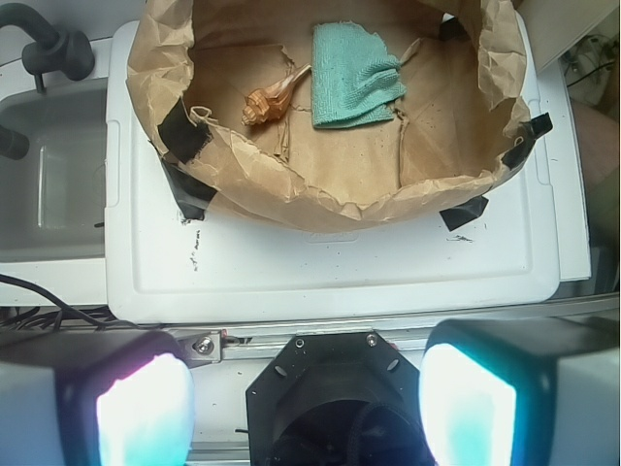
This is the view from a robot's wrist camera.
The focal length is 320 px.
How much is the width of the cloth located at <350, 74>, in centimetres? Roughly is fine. 8 centimetres
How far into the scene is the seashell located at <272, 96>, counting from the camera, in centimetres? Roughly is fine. 27 centimetres
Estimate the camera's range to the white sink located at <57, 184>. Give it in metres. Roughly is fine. 0.37 metres
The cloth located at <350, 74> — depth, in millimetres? 281 millimetres
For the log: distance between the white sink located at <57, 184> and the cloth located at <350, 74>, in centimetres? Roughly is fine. 36 centimetres
